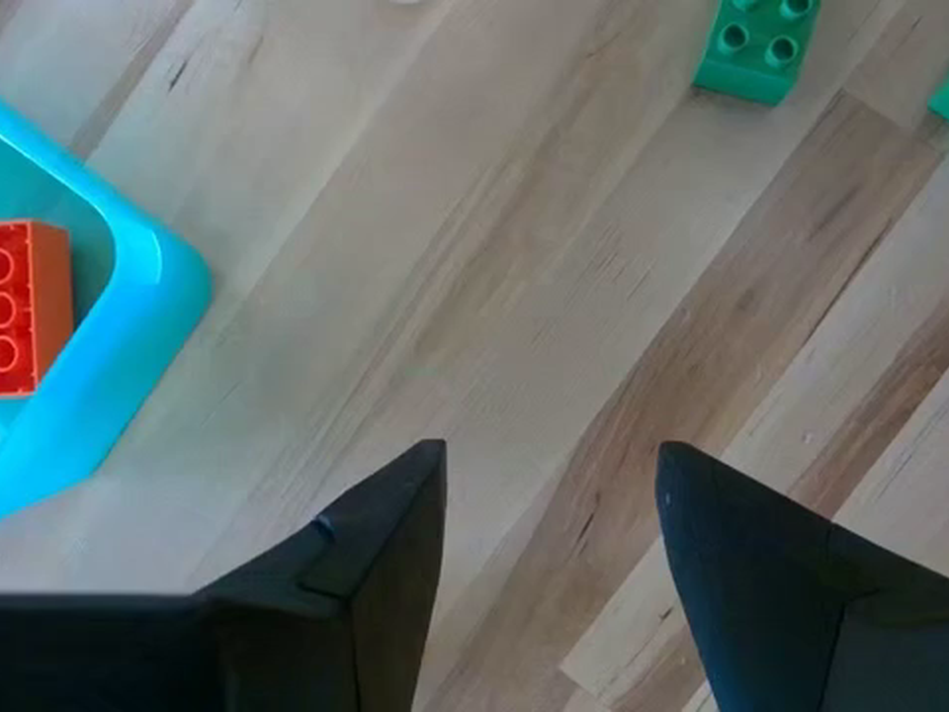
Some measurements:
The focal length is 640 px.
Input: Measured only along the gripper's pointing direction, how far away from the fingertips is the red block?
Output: Approximately 13.4 cm.
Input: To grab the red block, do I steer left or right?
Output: Left.
